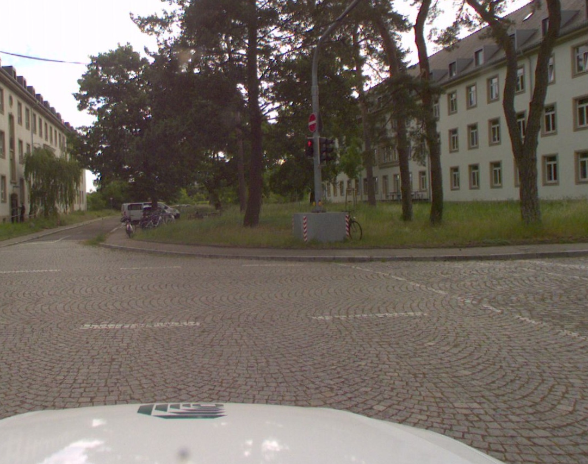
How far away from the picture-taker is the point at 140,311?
7294 mm

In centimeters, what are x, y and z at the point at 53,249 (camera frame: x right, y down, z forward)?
(-946, 71, 1920)

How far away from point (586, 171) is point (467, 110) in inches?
533

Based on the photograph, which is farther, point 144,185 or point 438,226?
point 144,185

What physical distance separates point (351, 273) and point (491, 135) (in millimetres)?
41025

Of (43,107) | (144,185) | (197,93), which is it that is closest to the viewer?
(197,93)

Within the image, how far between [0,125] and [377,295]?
124ft

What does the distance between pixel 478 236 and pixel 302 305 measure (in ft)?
35.6

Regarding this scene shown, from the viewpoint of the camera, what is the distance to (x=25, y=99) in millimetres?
44064

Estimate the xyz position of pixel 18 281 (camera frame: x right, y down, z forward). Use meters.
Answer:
(-5.72, 1.06, 10.03)

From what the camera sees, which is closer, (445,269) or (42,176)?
(445,269)

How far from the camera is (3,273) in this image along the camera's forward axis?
37.2 ft

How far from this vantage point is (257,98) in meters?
24.8

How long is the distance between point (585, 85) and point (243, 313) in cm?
3843

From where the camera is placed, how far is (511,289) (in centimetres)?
953

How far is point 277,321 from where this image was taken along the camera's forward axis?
695 cm

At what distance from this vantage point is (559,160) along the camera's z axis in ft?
137

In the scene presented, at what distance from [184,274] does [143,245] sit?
8.75 metres

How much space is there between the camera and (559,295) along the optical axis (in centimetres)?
896

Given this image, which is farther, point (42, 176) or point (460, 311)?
point (42, 176)

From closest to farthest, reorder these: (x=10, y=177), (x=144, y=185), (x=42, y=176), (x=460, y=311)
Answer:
(x=460, y=311) → (x=144, y=185) → (x=10, y=177) → (x=42, y=176)

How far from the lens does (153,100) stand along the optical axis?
2168 centimetres

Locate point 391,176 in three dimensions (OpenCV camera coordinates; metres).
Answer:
(10.61, -6.61, 66.33)
